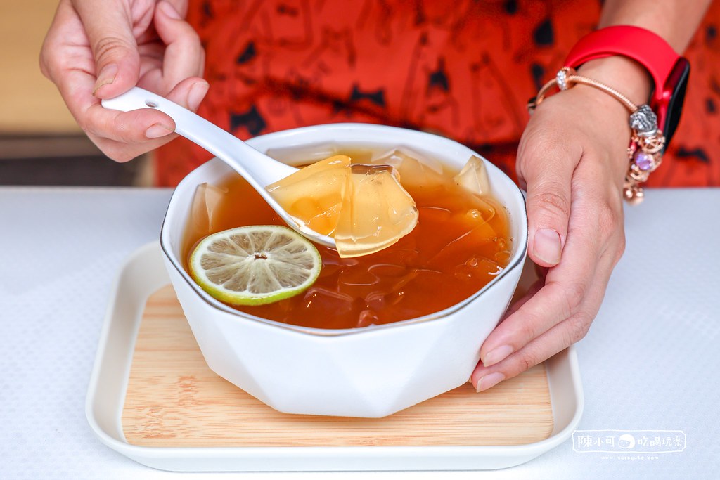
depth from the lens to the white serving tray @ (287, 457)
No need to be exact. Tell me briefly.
About 0.42 meters.
